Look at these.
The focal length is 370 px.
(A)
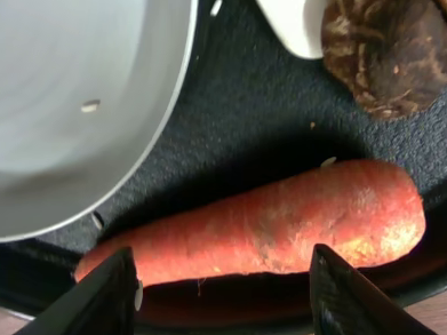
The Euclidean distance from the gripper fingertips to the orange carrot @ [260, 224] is 2.3 cm.
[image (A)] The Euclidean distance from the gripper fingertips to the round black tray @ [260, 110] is 5.4 cm.
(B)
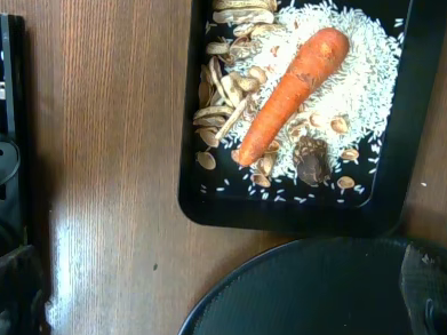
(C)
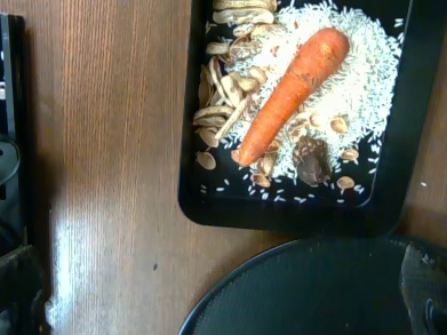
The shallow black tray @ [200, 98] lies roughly 23.7 cm from the fingertips.
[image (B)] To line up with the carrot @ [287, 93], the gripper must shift right.
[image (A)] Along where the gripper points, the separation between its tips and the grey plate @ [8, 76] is 5.9 cm.
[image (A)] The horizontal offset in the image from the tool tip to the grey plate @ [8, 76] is 7.8 cm to the left.
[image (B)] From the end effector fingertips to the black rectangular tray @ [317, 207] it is 27.0 cm.
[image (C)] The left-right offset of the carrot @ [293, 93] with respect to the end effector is 5.4 cm to the right.
